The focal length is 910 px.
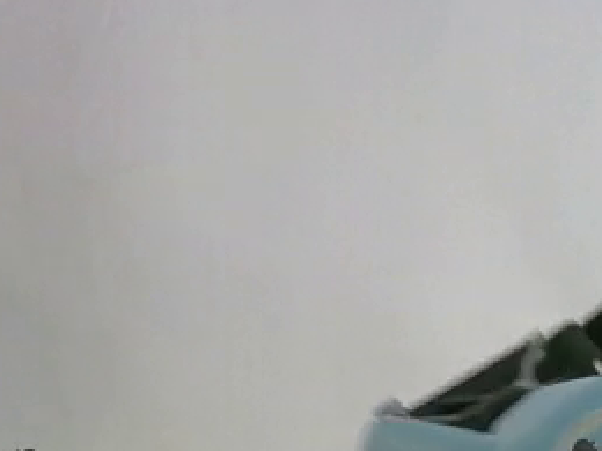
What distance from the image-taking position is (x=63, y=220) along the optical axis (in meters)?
0.751

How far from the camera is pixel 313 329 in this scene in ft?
2.813

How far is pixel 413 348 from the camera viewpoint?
2.936 ft

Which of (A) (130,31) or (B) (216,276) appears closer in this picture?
(A) (130,31)

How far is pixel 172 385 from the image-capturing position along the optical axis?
0.852 metres

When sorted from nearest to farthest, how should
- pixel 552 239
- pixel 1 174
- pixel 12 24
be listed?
pixel 12 24
pixel 1 174
pixel 552 239

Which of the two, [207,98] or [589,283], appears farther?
[589,283]

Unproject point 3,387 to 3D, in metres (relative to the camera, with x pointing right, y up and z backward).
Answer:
(-0.269, -0.147, -0.812)

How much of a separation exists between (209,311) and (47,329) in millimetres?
143

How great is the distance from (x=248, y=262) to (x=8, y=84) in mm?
247

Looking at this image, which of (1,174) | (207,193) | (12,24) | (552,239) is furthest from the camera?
(552,239)

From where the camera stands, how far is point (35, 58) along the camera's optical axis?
2.255ft

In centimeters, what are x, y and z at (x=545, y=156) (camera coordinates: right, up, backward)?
(21.8, 6.0, -82.4)

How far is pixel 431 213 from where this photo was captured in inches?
32.47

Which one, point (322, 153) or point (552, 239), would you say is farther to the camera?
point (552, 239)

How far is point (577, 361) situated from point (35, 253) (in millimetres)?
515

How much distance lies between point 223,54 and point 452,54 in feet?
0.613

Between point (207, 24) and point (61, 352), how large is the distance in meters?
0.317

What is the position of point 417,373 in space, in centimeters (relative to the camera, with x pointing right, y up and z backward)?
(11.9, -15.1, -91.1)

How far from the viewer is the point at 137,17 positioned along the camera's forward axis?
691 mm

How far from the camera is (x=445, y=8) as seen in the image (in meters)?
0.740

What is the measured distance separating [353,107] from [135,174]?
0.606 ft

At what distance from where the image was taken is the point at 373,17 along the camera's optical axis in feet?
2.398
